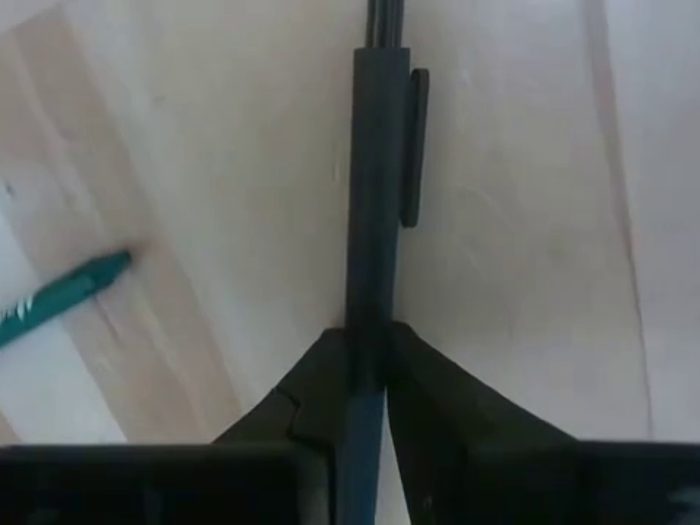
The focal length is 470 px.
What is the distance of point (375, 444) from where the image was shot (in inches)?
4.07

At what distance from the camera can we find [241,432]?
0.061 m

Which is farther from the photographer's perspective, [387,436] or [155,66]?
[387,436]

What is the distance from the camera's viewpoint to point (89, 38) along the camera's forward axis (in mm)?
79

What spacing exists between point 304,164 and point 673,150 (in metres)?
0.061

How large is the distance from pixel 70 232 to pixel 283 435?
65 mm

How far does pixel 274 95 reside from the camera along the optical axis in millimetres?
81

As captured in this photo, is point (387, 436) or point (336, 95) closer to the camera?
point (336, 95)

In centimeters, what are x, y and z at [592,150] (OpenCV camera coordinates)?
(4.0, -1.8, 8.1)

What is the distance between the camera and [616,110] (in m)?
0.079

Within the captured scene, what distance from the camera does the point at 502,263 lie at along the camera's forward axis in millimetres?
90

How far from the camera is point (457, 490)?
6.3 cm

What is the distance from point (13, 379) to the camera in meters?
0.109

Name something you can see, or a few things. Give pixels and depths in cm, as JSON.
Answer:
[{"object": "black pen", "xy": [372, 190], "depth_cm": 8.5}]

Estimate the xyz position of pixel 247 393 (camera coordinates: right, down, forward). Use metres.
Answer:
(-0.023, 0.029, 0.105)

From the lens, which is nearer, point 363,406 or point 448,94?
point 448,94

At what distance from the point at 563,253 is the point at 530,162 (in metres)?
0.018

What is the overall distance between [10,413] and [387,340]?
97 millimetres
